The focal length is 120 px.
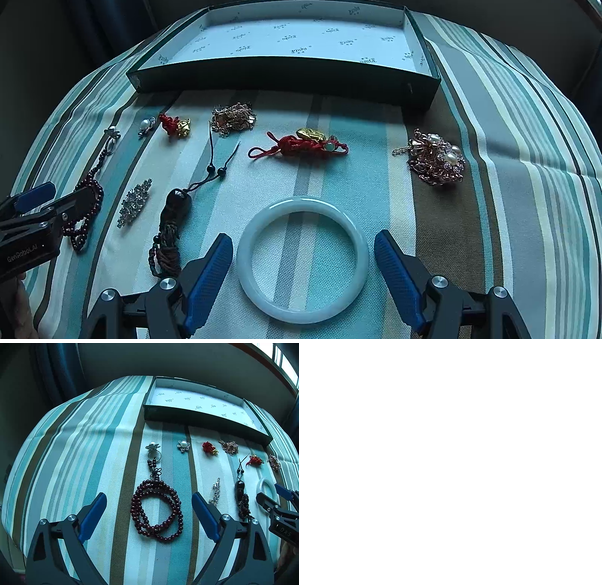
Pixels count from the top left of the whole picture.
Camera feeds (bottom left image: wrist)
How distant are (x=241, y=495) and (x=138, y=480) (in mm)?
145

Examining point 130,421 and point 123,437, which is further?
point 130,421

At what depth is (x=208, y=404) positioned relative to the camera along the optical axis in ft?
0.83

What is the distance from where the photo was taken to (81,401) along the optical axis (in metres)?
0.28

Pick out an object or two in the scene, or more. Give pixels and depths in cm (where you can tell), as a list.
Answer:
- pearl flower brooch (184, 445): 16.8 cm
- window (284, 363)
- pearl ring (153, 450)
- dark red bead necklace (156, 510)
- dark curtain (62, 371)

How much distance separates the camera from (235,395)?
26.1 centimetres

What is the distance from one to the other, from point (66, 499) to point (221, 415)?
0.36 meters

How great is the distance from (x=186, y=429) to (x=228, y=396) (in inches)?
10.94

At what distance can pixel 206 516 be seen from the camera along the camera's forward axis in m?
0.08

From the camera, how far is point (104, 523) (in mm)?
113

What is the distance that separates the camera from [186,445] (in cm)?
16.8

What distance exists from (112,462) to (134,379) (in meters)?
0.45

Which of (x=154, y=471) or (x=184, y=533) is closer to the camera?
(x=184, y=533)

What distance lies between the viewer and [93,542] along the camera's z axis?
0.325ft

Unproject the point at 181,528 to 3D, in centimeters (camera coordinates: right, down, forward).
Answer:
(3.5, 7.0, 10.6)

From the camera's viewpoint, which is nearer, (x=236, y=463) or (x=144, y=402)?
(x=236, y=463)

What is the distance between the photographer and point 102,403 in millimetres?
256

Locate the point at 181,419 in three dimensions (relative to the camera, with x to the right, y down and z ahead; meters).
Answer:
(0.059, -0.080, 0.191)
